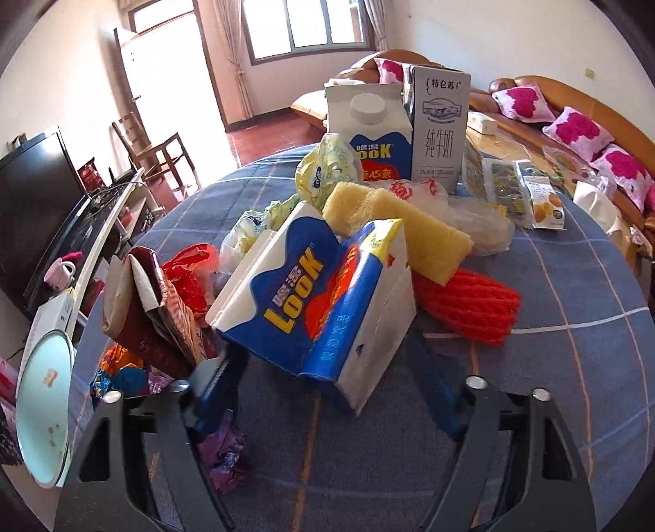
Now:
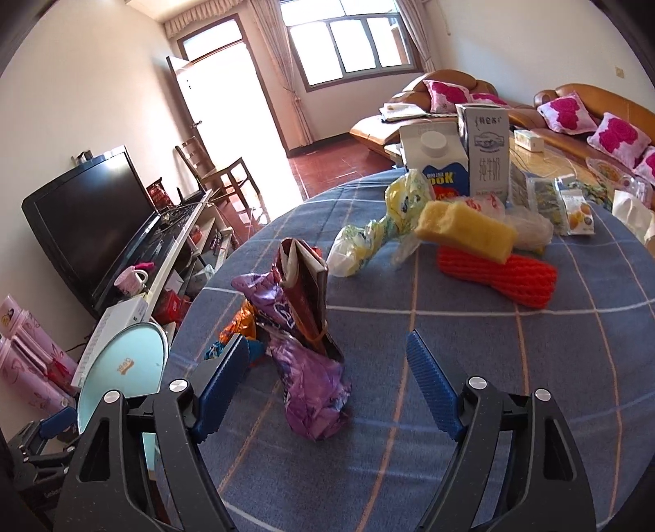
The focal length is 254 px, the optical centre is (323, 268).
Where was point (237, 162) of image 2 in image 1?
[173, 138]
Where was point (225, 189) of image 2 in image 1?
[160, 166]
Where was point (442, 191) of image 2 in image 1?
[375, 167]
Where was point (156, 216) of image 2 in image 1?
[86, 200]
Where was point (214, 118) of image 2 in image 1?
[155, 92]
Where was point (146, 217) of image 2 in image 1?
[76, 202]
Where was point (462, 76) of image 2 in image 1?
[416, 57]
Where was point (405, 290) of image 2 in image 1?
hidden
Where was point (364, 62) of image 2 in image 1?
[315, 38]
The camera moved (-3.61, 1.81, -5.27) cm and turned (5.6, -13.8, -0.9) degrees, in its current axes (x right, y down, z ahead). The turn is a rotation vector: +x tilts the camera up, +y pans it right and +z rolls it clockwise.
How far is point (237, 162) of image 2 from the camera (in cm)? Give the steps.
Same point in image 1: (173, 138)
Lens distortion: too large to triangulate
Depth by eye ≈ 216.7 cm
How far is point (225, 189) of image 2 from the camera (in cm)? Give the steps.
Same point in image 1: (160, 166)
Lens distortion: too large to triangulate
Depth by eye ≈ 243.7 cm
